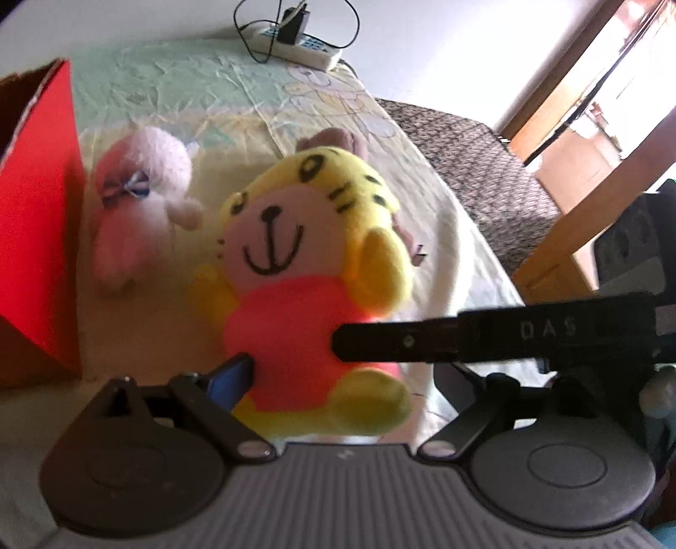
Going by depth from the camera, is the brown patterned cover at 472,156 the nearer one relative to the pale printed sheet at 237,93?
No.

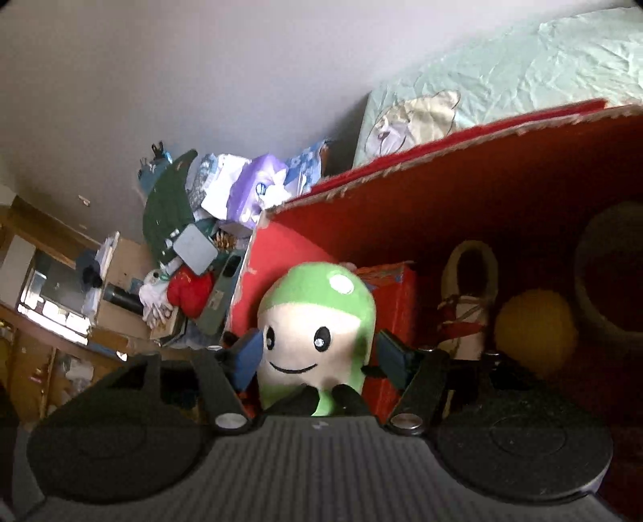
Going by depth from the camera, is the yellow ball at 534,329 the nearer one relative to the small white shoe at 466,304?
Yes.

